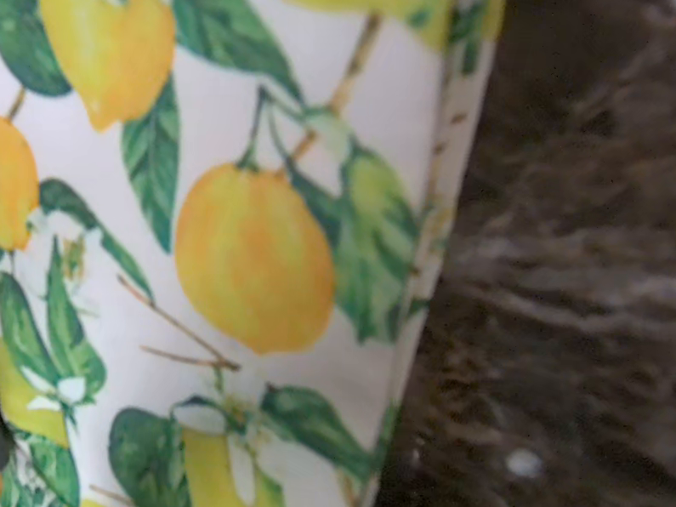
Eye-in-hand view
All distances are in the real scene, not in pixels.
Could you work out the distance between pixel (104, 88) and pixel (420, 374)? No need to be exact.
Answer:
approximately 6 cm
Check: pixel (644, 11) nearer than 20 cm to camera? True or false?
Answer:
true
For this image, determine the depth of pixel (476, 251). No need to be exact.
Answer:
approximately 8 cm
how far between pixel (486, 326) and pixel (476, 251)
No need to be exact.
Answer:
approximately 1 cm
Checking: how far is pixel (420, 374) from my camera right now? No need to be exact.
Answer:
approximately 9 cm
